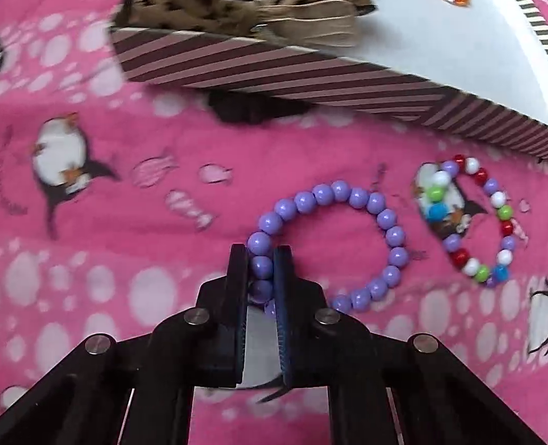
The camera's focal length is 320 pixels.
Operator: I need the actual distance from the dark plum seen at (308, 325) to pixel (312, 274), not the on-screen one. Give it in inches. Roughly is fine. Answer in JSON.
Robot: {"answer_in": null}
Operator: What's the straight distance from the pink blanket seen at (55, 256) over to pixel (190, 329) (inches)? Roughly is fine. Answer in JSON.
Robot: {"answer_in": 3}
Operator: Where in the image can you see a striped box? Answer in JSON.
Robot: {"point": [314, 80]}
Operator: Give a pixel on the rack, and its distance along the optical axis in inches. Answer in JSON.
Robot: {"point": null, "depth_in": null}
